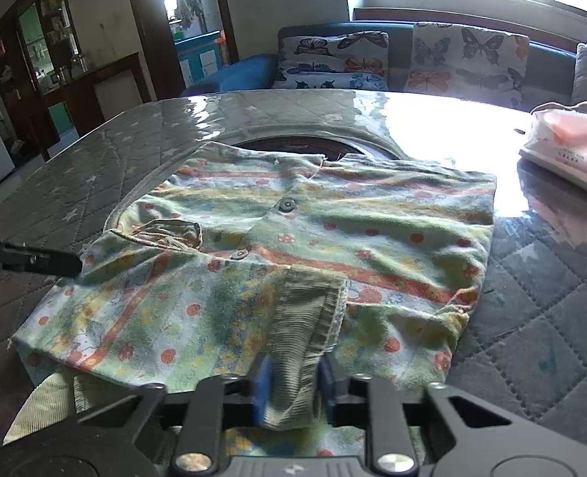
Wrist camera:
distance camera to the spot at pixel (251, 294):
20.1 centimeters
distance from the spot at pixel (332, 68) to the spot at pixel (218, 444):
189.2 centimeters
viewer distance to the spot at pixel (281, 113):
50.5 centimeters
